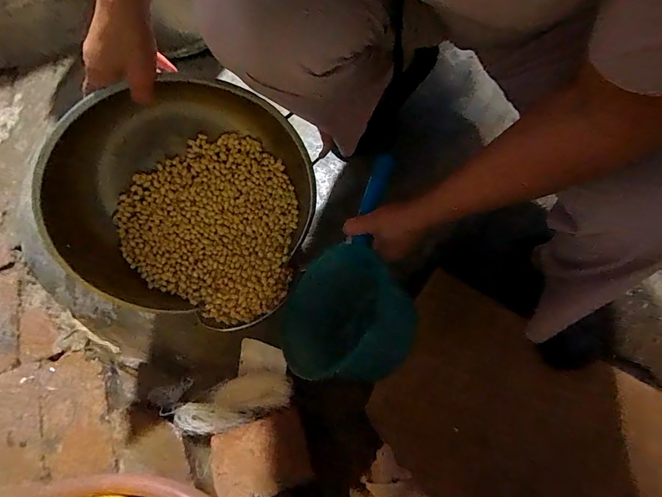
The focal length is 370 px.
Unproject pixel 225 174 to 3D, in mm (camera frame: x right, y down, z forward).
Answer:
(-166, -117, 582)

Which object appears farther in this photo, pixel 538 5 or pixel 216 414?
pixel 216 414

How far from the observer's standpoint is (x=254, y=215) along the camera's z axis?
0.60 m

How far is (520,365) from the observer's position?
2.282 feet

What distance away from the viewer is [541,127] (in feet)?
1.02

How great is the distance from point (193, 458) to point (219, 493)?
0.07m

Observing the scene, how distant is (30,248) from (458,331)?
0.88 metres

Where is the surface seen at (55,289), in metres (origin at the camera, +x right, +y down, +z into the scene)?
(-0.551, 0.081, 0.739)

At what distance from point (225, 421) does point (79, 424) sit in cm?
25.8

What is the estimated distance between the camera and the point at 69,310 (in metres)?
0.73

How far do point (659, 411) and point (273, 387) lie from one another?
66.6 cm

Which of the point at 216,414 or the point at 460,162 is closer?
the point at 216,414

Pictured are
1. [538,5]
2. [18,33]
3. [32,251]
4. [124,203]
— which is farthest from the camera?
[18,33]

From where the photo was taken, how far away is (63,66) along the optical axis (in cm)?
98.0

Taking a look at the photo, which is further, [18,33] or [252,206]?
[18,33]

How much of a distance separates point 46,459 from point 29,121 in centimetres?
77.6

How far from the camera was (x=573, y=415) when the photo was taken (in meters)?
0.70

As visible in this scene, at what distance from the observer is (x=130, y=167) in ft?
1.76

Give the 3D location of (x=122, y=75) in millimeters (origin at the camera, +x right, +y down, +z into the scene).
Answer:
(-212, -175, 376)

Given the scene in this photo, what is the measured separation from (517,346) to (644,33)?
604 millimetres

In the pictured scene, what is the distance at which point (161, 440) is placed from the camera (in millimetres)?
628

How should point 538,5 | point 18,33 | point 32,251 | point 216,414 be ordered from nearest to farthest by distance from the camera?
point 538,5 → point 216,414 → point 32,251 → point 18,33

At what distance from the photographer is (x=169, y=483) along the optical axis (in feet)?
1.95
